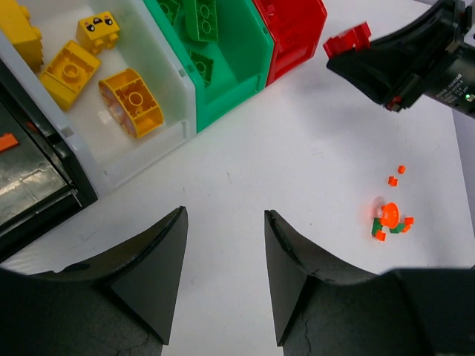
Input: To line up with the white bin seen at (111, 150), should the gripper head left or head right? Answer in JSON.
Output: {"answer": "left"}
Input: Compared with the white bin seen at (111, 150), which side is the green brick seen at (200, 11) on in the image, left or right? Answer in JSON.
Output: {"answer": "right"}
